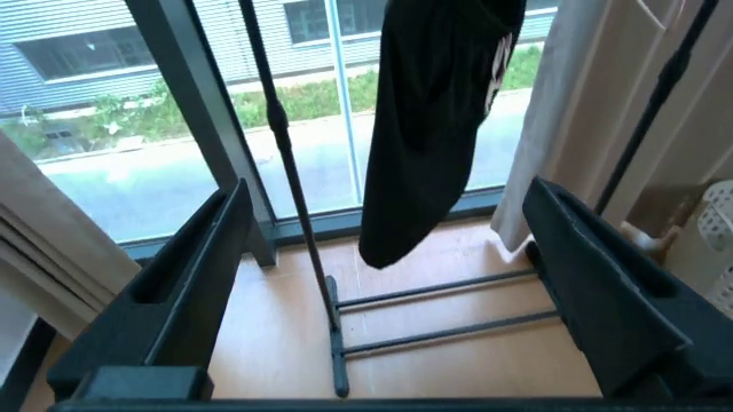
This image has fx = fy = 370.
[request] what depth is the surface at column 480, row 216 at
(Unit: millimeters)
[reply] Approx. 1521 millimeters.
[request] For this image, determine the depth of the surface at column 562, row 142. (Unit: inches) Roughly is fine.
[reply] Approx. 43 inches.
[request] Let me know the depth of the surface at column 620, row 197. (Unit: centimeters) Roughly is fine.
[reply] Approx. 125 centimeters.
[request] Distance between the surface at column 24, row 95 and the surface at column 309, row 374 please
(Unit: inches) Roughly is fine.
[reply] Approx. 44 inches.
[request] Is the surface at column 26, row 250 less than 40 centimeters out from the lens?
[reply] No.
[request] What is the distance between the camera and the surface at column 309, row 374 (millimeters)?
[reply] Approx. 1155 millimeters.
